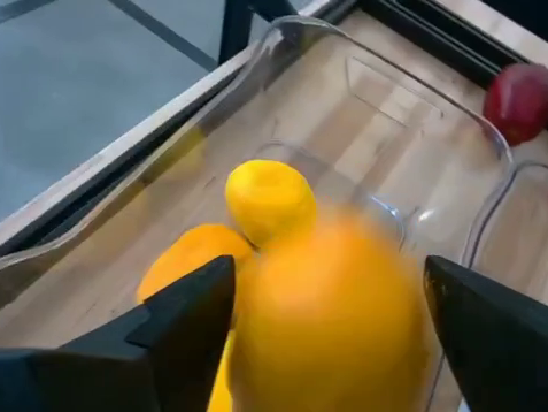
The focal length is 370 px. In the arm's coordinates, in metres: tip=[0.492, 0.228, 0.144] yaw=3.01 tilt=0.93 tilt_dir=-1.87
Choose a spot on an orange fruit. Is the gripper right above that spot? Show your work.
Orange fruit: pixel (334, 304)
Spot straight below the gripper: (267, 364)
Error right in the image ≈ -0.003 m
Error up in the image ≈ -0.013 m, ignoring height (the point only appears above the landing spot because of the viewpoint)
Image right, in the arm's axes = (cos(yaw), sin(yaw)) = (cos(3.01), sin(3.01)) = (-0.991, 0.131)
Image up, in the arm's axes = (-sin(yaw), cos(yaw)) = (-0.131, -0.991)
Move = error right · image right + error up · image up = -0.003 · (-0.991, 0.131) + (-0.013) · (-0.131, -0.991) = (0.005, 0.012) m
Target = tip + move = (0.492, 0.228) + (0.005, 0.012) = (0.497, 0.240) m
Length of the move = √(0.005² + 0.012²) = 0.013 m
Lined up (within 0.02 m)? 0.013 < 0.02, so yes
